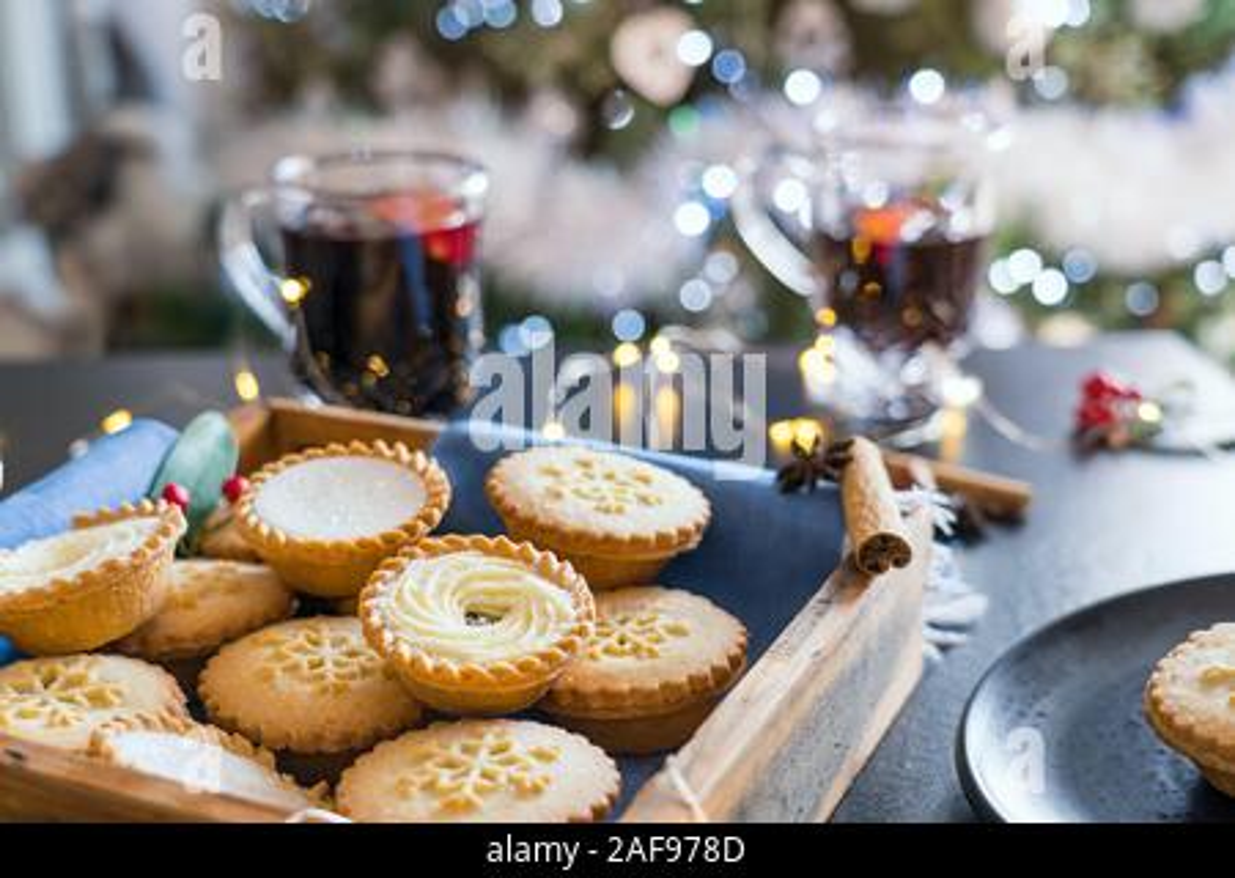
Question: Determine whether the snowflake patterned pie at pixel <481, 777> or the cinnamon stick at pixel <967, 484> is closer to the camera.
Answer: the snowflake patterned pie

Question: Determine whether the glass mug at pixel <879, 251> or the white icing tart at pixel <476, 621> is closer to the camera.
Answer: the white icing tart

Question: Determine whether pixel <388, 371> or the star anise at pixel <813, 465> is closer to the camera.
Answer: the star anise at pixel <813, 465>

